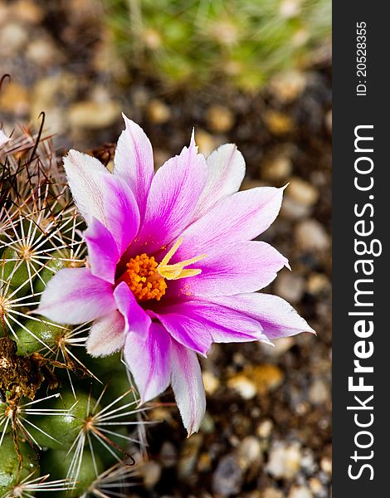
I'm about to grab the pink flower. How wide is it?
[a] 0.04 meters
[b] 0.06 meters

a

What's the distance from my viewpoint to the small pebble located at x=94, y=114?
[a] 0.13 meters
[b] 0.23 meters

b

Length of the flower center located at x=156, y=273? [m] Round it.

0.01 meters

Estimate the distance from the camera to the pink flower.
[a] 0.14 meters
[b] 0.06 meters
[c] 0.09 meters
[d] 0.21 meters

a

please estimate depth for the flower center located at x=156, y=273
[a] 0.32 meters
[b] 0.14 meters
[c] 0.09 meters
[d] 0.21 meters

b

